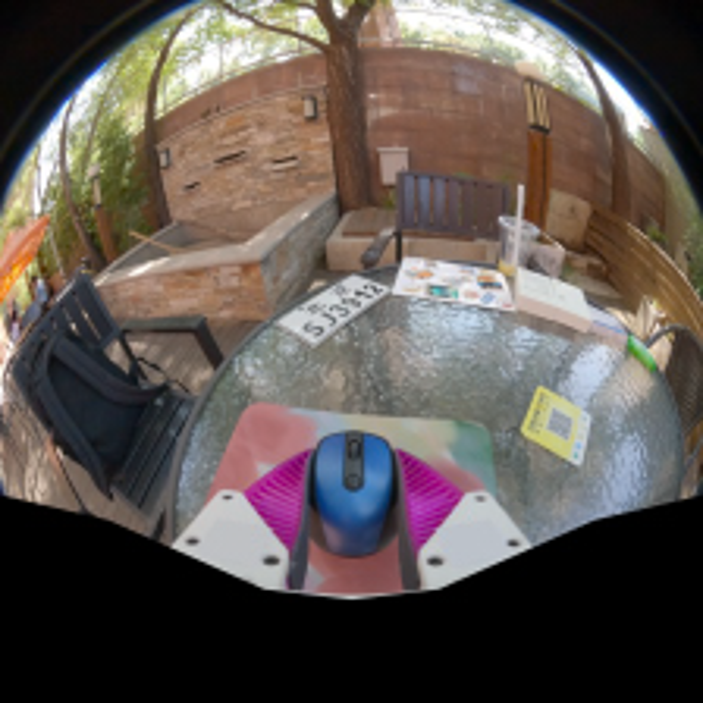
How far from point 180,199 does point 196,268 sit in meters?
2.58

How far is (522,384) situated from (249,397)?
12.54 inches

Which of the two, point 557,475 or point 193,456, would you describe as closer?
point 557,475

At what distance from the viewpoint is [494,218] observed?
92.1 cm

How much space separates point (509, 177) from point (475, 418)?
133.45 inches

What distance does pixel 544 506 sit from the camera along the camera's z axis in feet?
0.55

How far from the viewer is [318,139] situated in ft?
7.51

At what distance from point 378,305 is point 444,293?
0.377 ft

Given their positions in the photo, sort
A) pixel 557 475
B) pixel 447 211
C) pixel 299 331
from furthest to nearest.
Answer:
pixel 447 211 > pixel 299 331 > pixel 557 475

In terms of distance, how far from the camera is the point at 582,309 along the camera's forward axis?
1.120ft

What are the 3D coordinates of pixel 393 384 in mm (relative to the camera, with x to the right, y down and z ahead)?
(46, 37, 296)

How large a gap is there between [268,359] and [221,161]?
3545 millimetres

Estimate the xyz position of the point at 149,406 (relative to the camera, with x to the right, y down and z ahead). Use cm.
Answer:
(-63.4, 17.5, 66.9)

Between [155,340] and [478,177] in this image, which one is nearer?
[155,340]

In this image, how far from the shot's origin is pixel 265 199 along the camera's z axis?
9.380 ft

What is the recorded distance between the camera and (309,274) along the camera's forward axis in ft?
7.18

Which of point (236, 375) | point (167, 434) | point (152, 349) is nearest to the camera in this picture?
point (236, 375)

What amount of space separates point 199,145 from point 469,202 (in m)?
3.47

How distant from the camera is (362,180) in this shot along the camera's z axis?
265.0 centimetres

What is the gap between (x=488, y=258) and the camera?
181.0 cm

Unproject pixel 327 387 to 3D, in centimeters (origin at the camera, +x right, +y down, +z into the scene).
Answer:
(-2.6, 4.1, 30.0)

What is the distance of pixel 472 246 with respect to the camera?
1.83 metres

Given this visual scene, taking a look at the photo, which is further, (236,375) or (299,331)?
(299,331)
